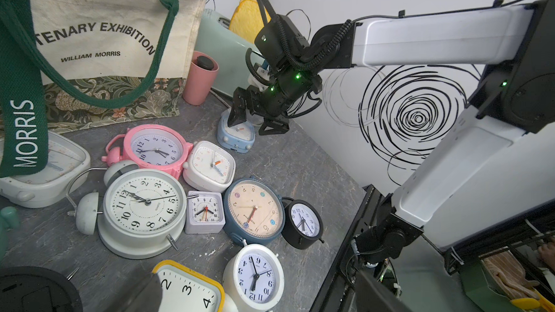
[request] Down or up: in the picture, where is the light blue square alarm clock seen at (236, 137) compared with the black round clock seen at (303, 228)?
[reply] Up.
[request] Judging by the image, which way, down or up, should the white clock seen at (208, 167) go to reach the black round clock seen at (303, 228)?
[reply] Down.
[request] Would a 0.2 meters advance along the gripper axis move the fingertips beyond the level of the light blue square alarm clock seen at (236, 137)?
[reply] No.
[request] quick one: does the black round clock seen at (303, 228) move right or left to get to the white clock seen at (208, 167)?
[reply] Left.
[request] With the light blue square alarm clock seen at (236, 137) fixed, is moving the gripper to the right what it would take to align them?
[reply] No.
